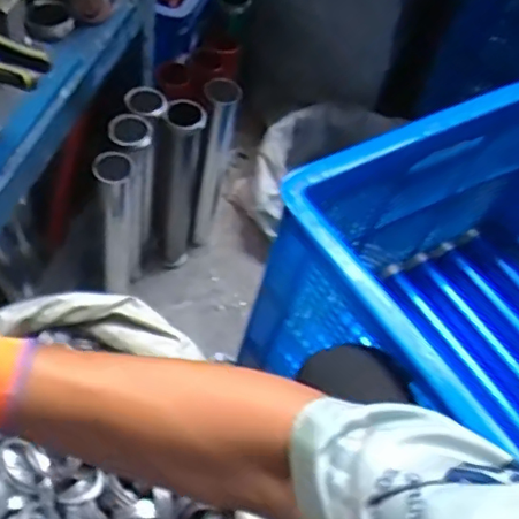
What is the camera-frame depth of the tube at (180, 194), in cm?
103.1
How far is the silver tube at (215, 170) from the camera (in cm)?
105.4
